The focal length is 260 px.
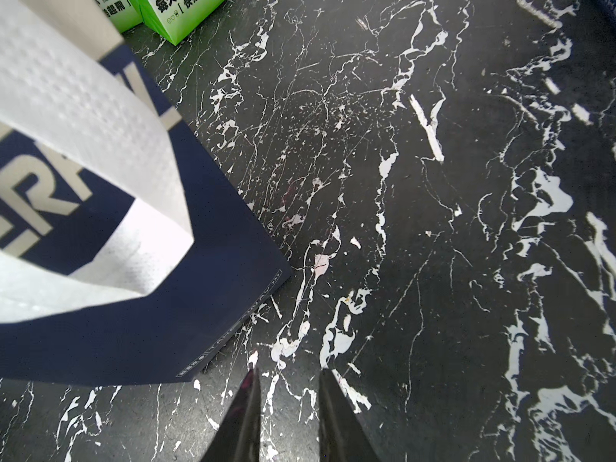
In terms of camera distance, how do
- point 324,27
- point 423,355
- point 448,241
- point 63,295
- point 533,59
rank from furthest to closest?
point 324,27 → point 533,59 → point 448,241 → point 423,355 → point 63,295

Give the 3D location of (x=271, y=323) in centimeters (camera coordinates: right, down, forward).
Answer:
(-3.2, 7.4, 21.7)

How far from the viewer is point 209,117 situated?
31.0 cm

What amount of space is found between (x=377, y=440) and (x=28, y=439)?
0.31 meters

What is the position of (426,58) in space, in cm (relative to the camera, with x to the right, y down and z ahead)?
(12.5, -17.1, 28.7)

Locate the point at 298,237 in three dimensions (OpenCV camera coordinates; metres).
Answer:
(-0.010, 0.006, 0.238)

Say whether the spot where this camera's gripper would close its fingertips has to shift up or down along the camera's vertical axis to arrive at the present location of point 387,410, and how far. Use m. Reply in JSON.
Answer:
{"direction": "down", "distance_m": 0.067}

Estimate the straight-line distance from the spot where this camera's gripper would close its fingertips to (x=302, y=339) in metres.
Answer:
0.12

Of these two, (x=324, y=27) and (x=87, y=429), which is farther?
(x=324, y=27)

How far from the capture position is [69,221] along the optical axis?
2.54 inches

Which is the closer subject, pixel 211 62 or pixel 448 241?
pixel 448 241

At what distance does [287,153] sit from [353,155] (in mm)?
69

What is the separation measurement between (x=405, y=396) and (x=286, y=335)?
0.314 ft

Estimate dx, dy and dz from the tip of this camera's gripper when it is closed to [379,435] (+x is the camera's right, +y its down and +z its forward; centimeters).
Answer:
(5.5, 8.1, 8.8)

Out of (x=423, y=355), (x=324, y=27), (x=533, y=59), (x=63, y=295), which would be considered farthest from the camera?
(x=324, y=27)

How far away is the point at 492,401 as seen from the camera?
179 mm

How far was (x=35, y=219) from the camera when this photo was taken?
5.9 cm

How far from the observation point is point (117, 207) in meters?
0.07

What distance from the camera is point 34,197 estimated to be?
0.188ft

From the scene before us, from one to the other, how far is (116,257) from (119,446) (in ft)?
0.75

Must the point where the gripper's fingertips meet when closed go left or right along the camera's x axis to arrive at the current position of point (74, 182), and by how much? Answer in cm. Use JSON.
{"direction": "left", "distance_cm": 5.3}

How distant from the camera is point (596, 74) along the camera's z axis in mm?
246

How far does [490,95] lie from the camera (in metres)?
0.26

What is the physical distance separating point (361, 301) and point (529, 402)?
0.12 metres

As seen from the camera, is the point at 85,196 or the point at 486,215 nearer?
the point at 85,196

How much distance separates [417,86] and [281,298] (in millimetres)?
241

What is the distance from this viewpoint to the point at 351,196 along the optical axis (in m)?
0.24
